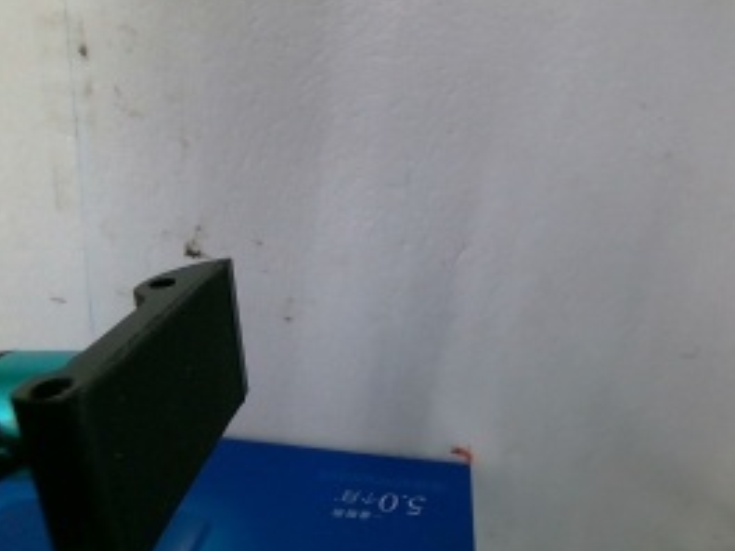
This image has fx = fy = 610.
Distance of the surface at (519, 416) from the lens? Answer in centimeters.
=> 24.2 centimetres
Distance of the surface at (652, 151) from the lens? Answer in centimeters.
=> 20.2 centimetres
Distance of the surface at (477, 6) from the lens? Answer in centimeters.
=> 19.4 centimetres
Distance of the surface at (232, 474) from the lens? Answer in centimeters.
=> 23.8 centimetres
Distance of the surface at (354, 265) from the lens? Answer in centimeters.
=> 22.9 centimetres
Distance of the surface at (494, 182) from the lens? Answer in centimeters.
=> 21.2 centimetres
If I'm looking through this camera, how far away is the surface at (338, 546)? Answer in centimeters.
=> 20.6 centimetres
